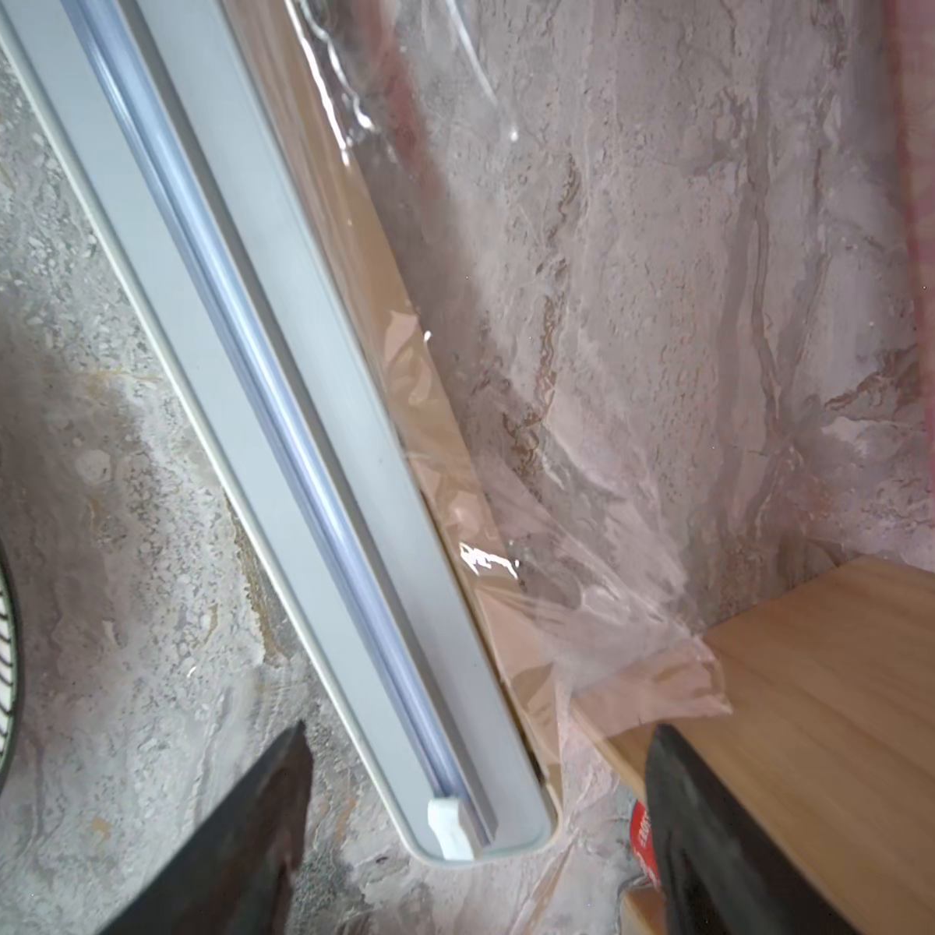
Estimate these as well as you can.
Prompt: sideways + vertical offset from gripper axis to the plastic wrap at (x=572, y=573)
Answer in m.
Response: 0.044m right, then 0.062m down.

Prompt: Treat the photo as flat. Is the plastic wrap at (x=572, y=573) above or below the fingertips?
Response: Above.

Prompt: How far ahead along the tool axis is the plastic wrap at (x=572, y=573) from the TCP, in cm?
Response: 13.0cm.

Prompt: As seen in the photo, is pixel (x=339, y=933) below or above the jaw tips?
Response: Below.

